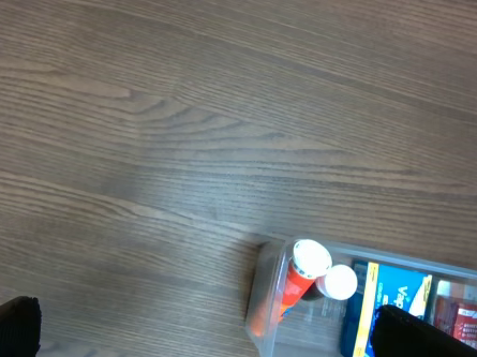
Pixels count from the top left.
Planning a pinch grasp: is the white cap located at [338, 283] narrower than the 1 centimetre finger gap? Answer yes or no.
no

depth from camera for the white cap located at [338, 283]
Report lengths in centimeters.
~29.4 centimetres

